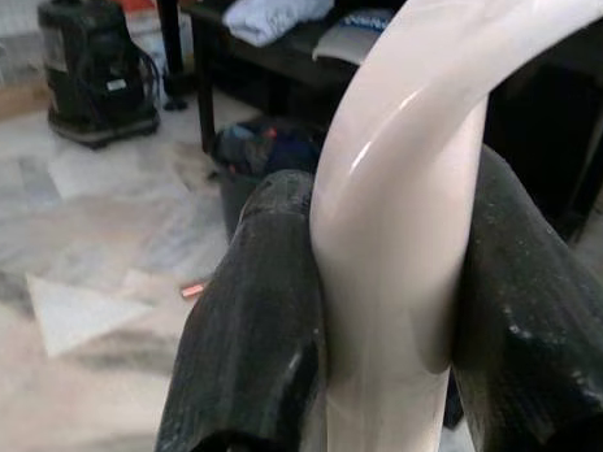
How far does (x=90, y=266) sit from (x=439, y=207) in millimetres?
1209

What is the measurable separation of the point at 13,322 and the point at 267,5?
0.826m

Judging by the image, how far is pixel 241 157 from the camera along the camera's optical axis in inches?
42.00

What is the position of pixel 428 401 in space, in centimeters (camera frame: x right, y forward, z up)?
(2.0, 8.5, -2.8)

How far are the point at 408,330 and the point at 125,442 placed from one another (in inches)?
36.29

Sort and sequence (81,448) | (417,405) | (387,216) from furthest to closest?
(81,448), (417,405), (387,216)

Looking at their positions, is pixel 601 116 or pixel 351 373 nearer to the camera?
pixel 351 373

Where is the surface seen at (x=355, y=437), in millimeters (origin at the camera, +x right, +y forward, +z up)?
(9, 90, -35)

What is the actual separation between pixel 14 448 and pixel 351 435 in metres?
0.961

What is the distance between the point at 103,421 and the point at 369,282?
95.4cm

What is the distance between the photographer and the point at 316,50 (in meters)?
1.047

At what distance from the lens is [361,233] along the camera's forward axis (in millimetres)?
61

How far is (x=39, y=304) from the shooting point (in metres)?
1.078

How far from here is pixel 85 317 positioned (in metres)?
1.055

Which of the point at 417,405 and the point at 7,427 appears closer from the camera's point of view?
the point at 417,405

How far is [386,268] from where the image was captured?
0.063 meters

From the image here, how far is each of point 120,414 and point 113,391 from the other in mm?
47

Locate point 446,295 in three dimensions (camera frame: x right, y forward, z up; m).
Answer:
(0.019, 0.067, -0.009)

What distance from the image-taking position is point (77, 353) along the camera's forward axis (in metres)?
0.989

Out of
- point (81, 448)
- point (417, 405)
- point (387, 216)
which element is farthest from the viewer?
point (81, 448)

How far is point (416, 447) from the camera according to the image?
95 millimetres

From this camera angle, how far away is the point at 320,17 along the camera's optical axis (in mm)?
1182
